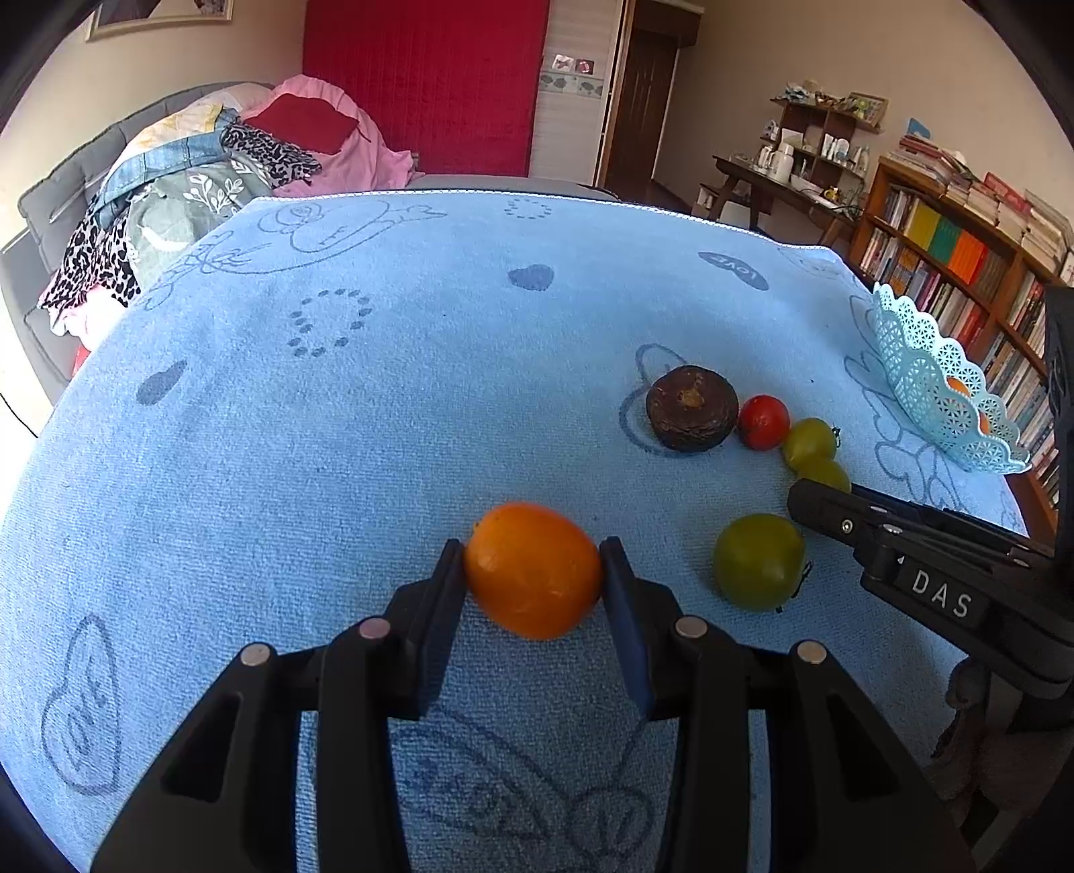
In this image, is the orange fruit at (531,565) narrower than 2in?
yes
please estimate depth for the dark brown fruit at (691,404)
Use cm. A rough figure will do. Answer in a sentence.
The camera is separated from the dark brown fruit at (691,404) by 17cm.
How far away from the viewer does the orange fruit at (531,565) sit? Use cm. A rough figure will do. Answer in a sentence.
The distance from the camera to the orange fruit at (531,565) is 10cm.
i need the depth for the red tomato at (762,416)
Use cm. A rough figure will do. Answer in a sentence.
The distance between the lens and the red tomato at (762,416) is 17cm.
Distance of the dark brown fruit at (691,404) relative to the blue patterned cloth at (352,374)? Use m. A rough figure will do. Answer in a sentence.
The straight-line distance between the blue patterned cloth at (352,374) and the dark brown fruit at (691,404) is 0.15m.
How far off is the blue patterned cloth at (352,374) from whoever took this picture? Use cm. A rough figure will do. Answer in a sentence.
The camera sees the blue patterned cloth at (352,374) at a depth of 18cm.
